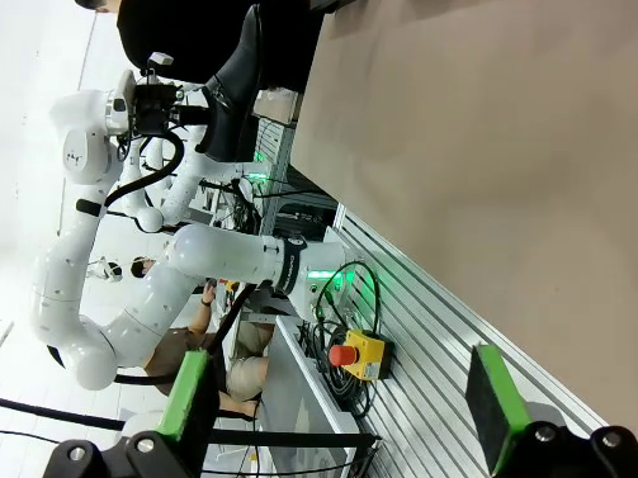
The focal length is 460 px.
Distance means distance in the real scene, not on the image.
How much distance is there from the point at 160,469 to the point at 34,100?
4.986 meters

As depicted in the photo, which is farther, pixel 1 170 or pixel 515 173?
pixel 1 170

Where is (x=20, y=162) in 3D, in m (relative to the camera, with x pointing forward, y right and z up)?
(4.017, -3.097, 0.777)

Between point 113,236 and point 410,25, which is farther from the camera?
point 113,236

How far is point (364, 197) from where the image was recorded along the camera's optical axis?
67.8 cm

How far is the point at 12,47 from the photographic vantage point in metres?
3.644

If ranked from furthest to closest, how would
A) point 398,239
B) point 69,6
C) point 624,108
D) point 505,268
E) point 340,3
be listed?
point 69,6 → point 340,3 → point 398,239 → point 505,268 → point 624,108

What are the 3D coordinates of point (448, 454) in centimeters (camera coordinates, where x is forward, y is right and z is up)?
(58.9, 18.4, -30.9)

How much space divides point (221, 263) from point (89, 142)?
1.214 feet

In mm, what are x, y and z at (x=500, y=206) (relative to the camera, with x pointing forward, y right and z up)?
(389, 162, 29)

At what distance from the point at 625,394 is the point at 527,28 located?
12.97 inches

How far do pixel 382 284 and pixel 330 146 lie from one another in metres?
0.285

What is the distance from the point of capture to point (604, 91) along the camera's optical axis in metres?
0.282

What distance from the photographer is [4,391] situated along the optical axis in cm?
259.1

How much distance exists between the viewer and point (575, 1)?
31.1 cm

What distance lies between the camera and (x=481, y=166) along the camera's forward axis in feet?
1.391

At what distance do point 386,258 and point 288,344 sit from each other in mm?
429

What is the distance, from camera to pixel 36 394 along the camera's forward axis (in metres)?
2.676

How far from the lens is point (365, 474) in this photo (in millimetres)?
771

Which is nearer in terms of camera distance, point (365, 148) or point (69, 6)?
point (365, 148)

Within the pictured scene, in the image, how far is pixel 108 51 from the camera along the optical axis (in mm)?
4041

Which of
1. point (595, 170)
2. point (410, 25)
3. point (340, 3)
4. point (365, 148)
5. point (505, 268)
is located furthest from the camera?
point (340, 3)

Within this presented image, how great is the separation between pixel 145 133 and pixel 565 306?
0.727 meters
